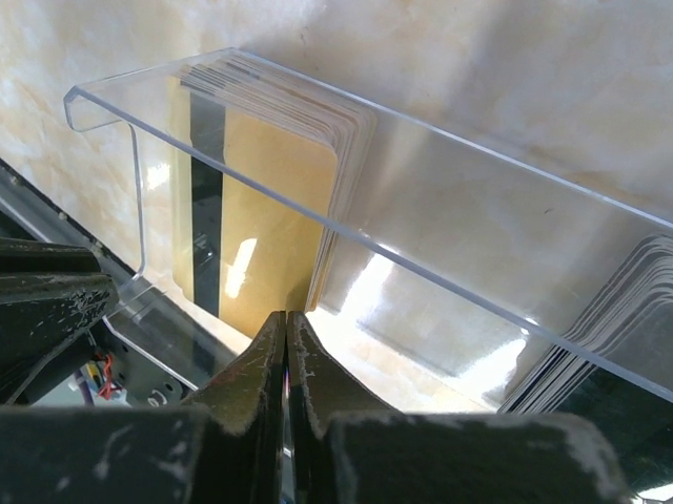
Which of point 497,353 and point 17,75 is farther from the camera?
point 17,75

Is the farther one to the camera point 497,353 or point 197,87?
point 497,353

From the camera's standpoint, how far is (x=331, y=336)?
7.95 inches

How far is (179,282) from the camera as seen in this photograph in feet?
0.561

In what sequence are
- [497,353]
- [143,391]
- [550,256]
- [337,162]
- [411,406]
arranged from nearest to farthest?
[337,162] < [550,256] < [497,353] < [411,406] < [143,391]

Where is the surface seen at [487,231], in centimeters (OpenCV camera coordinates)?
(4.5, -0.6, 14.2)

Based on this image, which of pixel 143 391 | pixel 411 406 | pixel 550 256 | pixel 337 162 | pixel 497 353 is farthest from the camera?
pixel 143 391

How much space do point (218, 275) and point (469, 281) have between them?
85mm

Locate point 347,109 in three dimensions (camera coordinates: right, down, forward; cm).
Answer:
(0.3, -4.2, 13.5)

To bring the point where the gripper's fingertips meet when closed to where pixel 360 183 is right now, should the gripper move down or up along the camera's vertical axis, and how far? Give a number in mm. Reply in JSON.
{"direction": "up", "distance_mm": 45}

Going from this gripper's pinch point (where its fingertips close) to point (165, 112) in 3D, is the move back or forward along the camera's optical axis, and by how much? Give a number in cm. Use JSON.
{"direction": "back", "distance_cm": 2.5}

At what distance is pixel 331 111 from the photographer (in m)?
0.131

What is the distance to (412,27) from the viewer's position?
0.123 m

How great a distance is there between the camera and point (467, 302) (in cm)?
15.8

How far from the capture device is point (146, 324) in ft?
0.899

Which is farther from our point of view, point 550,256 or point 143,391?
point 143,391

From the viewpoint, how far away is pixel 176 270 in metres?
0.168

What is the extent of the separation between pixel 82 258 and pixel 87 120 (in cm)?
10.9

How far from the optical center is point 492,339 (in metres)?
0.162

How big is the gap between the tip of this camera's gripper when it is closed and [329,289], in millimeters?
42

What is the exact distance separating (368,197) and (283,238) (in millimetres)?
39

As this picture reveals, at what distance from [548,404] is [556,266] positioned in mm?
39

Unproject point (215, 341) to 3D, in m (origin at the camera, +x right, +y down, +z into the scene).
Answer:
(-0.070, 0.051, 0.255)

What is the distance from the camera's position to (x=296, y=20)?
136mm

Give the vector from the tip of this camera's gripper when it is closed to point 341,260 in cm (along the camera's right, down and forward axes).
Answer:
(1.8, -1.8, 2.8)

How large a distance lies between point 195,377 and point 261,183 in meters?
0.193

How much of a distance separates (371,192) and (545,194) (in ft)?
0.171
